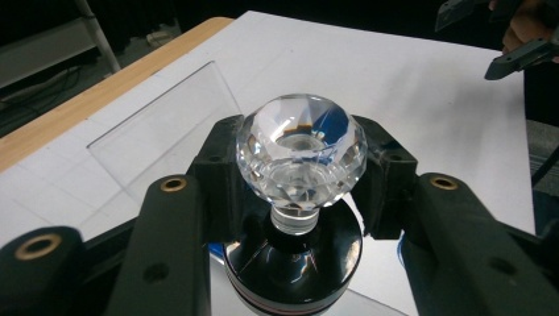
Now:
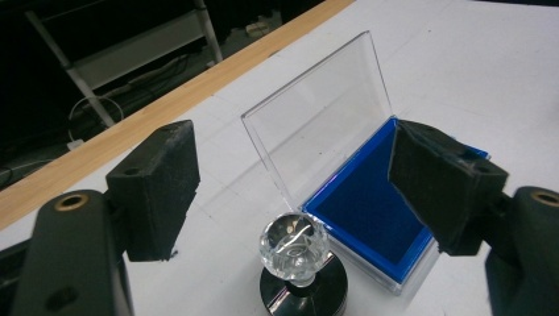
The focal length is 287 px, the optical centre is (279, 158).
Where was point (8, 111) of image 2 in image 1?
out of view
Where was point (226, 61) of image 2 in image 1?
[105, 81]
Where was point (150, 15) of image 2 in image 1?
[22, 22]
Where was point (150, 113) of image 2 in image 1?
[15, 142]
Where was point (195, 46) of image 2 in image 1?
[88, 57]
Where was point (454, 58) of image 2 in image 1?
[307, 75]
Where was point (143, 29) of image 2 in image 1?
[13, 38]
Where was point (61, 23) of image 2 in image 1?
out of view
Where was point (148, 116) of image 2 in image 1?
[11, 145]
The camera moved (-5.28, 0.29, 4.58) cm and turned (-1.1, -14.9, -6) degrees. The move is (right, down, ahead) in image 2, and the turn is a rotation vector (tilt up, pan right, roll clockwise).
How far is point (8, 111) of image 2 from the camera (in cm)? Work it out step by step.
Same point in image 1: out of view, so can't triangulate
Estimated depth ≈ 123.3 cm
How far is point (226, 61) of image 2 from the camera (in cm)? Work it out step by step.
Same point in image 1: (105, 81)
Lens distortion: small
Without the rotation = (105, 81) rotated by (1.1, 14.9, 6) degrees = (202, 71)
Parallax in x = 202 - 226 = -24 px
Pixels from centre = 202 - 279 = -77 px
Depth = (focal length * move right - pixels from centre * move ahead) / parallax = (287 * (-5.28) - (-77) * 4.58) / (-24) = (-1515.36 - (-352.66)) / (-24) = -1162.7 / (-24) = 48.4 cm
